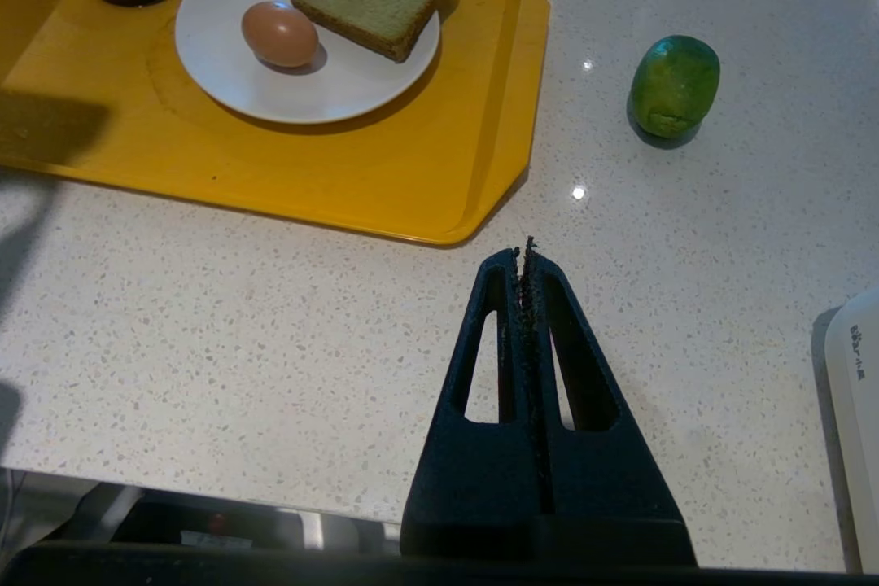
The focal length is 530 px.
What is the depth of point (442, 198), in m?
0.34
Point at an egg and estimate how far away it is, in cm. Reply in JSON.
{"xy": [279, 31], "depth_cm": 34.7}
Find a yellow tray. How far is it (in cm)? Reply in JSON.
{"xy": [76, 104], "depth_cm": 36.1}
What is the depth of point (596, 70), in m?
0.38
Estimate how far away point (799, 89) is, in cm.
37.3
